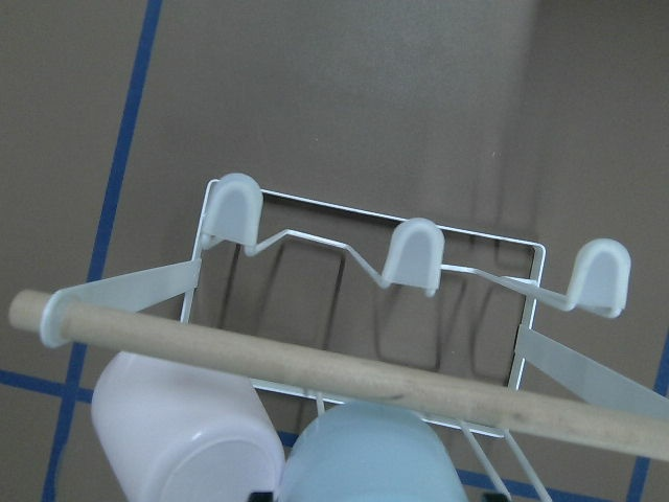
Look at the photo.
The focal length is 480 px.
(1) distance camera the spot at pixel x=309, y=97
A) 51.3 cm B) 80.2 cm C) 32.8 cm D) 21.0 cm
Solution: C) 32.8 cm
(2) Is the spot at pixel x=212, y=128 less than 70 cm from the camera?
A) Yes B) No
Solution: A) Yes
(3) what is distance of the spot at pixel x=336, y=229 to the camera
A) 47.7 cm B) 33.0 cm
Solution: B) 33.0 cm
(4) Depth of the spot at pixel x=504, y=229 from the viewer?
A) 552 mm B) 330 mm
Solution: B) 330 mm
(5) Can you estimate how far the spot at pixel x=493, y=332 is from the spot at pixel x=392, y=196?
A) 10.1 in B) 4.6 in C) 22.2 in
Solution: B) 4.6 in
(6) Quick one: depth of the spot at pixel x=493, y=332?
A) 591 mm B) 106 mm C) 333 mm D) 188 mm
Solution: C) 333 mm
